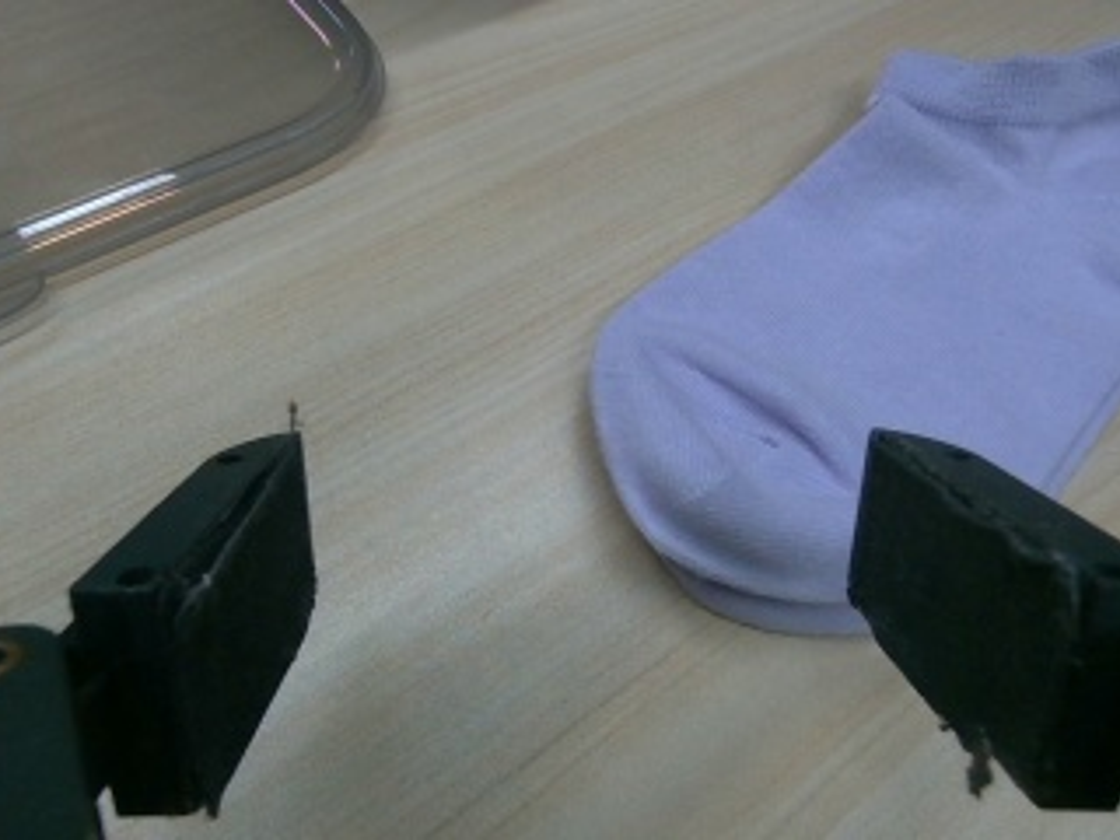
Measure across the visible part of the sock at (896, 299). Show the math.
Physical span: about 9.0 cm
Endpoints: (791, 185), (1063, 481)
Span in the image = sqrt((1063 - 791)^2 + (481 - 185)^2) = 402 px
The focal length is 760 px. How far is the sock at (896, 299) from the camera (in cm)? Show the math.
Depth = focal length * physical span / span in the image = 760 * 9.0 / 402 = 17.0 cm
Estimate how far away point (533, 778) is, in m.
0.118
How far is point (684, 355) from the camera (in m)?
0.160
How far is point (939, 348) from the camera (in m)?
0.166
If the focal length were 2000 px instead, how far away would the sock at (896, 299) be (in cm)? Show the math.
Depth = focal length * physical span / span in the image = 2000 * 9.0 / 402 = 44.8 cm
